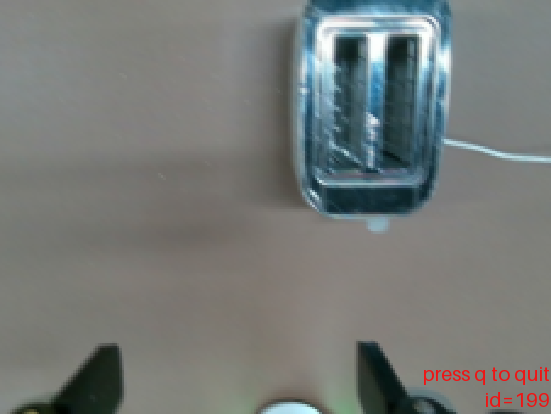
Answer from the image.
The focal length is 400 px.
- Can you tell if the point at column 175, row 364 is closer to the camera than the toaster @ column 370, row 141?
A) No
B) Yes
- A
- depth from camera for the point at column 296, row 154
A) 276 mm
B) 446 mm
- B
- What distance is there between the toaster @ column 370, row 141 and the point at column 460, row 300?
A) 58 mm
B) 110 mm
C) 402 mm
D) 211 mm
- C
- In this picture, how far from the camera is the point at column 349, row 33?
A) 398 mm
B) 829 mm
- A
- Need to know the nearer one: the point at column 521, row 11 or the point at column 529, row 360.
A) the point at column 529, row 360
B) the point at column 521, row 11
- B
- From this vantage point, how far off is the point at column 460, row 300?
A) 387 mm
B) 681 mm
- B
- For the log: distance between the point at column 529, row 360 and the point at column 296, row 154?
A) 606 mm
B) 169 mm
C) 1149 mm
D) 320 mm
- A
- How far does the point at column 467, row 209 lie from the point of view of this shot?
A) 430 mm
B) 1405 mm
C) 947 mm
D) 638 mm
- D
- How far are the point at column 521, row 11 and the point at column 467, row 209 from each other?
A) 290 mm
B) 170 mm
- A
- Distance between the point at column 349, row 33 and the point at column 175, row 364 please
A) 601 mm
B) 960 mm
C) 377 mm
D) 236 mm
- A
